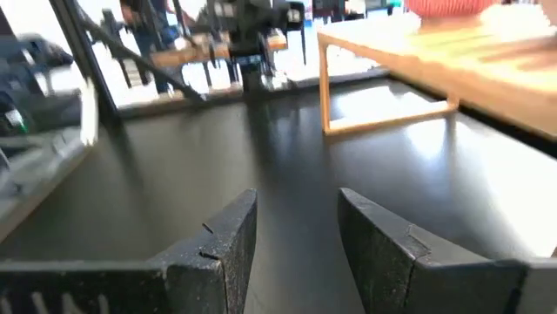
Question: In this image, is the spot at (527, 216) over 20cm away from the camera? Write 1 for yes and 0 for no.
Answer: 1

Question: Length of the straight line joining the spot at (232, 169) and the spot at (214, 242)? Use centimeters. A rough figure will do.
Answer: Roughly 35cm.

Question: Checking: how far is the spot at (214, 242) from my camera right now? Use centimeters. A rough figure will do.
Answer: The spot at (214, 242) sits about 7cm away.

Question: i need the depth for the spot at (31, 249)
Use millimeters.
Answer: 315mm from the camera.

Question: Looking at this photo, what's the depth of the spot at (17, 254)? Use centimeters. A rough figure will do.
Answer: Roughly 31cm from the viewpoint.

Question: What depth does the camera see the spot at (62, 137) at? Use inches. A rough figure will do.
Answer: That's 23in.

